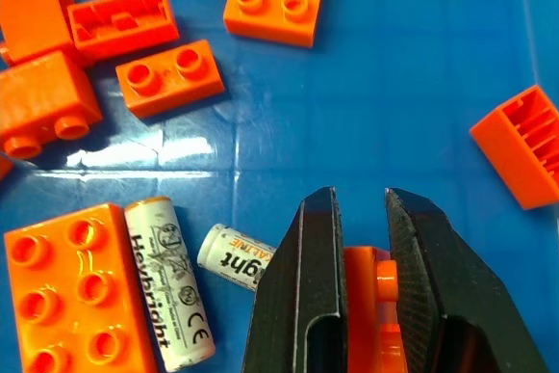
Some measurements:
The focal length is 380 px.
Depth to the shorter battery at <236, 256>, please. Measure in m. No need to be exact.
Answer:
0.11 metres.
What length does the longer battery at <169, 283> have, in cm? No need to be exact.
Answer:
5 centimetres.
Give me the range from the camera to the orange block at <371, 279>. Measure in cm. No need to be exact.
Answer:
9 centimetres.
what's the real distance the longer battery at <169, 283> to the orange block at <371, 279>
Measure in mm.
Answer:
57 millimetres.
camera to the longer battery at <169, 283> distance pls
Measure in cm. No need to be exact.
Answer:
11 centimetres.
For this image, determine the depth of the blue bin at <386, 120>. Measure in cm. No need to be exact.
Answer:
13 centimetres.
